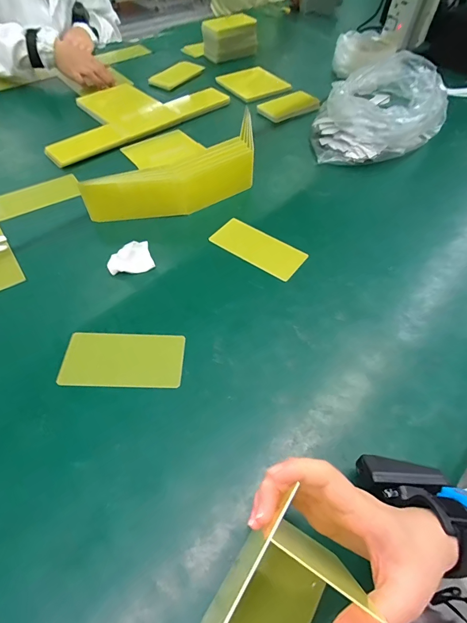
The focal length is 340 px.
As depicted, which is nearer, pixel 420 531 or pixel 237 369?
pixel 420 531

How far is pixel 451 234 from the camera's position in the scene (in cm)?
54.5

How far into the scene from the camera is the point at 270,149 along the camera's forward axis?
2.379 feet

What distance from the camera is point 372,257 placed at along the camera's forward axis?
520mm

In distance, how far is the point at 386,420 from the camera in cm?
37.0

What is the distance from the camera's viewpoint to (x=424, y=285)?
489 mm

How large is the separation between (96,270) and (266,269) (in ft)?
0.790

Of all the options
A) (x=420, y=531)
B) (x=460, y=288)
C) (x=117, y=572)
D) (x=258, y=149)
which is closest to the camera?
(x=420, y=531)

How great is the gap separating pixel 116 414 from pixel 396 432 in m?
0.296

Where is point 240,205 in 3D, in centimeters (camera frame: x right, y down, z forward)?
(1.2, -17.9, 58.2)

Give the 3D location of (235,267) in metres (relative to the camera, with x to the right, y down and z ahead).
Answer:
(0.002, -0.064, 0.496)

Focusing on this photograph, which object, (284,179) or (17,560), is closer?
(17,560)

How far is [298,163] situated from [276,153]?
6.7 centimetres

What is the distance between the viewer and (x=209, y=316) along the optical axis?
0.443 m

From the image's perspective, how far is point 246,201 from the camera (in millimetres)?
591

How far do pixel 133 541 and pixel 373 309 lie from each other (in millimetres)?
380

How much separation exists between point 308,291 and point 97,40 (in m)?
1.011

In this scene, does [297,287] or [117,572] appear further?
[297,287]

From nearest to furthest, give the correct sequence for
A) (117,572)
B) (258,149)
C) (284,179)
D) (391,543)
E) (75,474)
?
(391,543) < (117,572) < (75,474) < (284,179) < (258,149)

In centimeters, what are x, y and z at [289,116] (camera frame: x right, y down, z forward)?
(12.4, -43.2, 76.4)

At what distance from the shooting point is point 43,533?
0.300 meters

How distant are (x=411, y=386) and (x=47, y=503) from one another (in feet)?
1.291

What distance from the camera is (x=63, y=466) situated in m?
0.333
